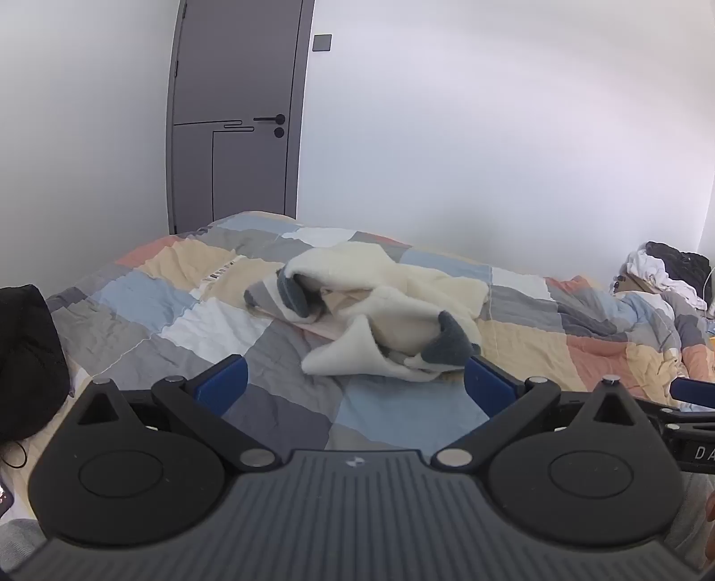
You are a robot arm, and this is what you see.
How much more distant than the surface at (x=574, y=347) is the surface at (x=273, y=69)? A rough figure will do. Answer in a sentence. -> That's about 0.7 meters.
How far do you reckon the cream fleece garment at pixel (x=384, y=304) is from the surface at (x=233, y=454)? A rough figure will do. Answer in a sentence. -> It's about 0.4 meters.
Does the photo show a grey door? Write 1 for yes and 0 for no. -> 1
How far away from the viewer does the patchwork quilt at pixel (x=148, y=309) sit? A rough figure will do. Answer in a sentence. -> The patchwork quilt at pixel (x=148, y=309) sits about 0.5 meters away.
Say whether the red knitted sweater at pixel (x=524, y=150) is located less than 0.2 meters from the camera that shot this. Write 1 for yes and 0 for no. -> No red knitted sweater in view, so I can't say.
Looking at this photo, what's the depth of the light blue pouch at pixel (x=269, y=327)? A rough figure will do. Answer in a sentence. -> The camera can't see the light blue pouch from here.
